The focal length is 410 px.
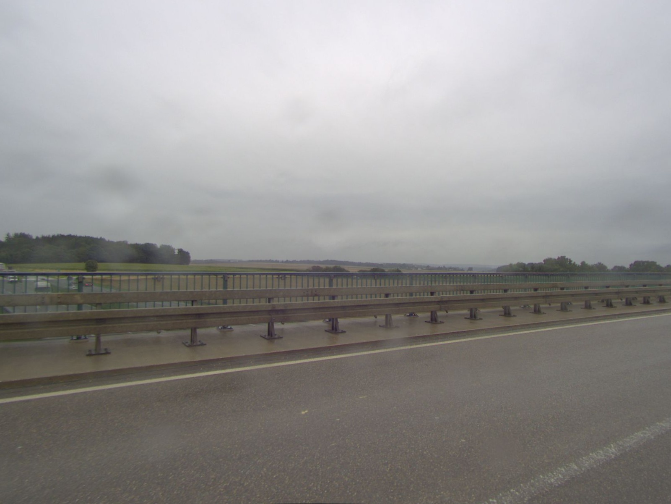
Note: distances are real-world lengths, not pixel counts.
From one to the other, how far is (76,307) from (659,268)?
2138 centimetres

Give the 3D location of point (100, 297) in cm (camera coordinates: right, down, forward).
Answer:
(-327, 60, 559)

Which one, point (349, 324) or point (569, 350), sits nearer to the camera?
point (569, 350)

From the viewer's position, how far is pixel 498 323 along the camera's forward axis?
9128 mm

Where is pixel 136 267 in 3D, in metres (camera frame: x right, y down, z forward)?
(-3.25, 0.25, 6.57)

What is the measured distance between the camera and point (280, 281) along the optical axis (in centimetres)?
819

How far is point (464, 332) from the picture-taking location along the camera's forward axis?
828cm

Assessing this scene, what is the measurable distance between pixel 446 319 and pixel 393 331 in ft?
6.26

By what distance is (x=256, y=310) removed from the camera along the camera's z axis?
6765 mm

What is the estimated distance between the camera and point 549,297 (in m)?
11.4

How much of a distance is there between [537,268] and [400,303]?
698cm

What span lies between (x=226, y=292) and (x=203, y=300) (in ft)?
3.08

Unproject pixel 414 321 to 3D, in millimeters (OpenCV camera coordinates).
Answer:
(1671, 1415, 8846)

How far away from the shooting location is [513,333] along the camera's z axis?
26.6 feet

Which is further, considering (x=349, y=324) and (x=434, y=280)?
(x=434, y=280)

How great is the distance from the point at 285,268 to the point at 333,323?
4.48ft

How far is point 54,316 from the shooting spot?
510 cm

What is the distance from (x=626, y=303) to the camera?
13.0m

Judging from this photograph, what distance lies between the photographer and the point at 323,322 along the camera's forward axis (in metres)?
8.35

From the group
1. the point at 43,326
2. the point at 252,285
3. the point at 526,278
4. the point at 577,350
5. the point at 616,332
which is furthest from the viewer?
the point at 526,278

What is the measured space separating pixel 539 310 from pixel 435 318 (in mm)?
3871

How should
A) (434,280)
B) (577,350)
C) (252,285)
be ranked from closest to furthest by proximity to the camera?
(577,350) → (252,285) → (434,280)

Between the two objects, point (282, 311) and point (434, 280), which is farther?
point (434, 280)
